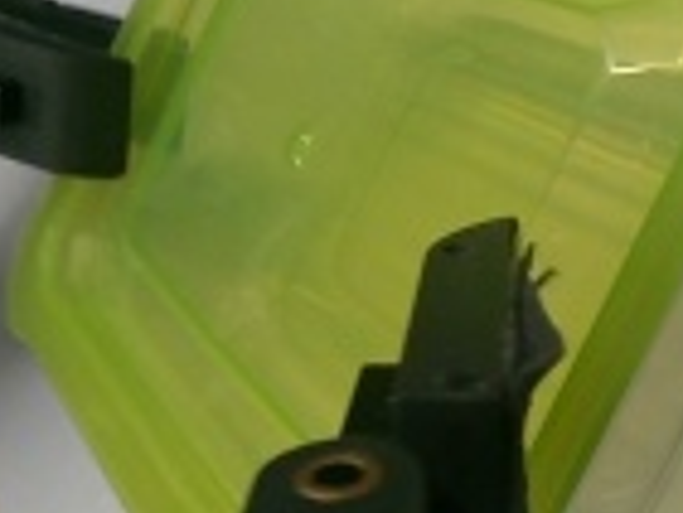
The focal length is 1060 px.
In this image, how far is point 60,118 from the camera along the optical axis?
0.741 ft

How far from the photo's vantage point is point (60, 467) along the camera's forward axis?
0.907 feet

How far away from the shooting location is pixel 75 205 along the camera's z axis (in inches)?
9.94

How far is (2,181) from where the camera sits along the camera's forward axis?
15.41 inches

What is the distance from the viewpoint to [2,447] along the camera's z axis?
30.5 cm
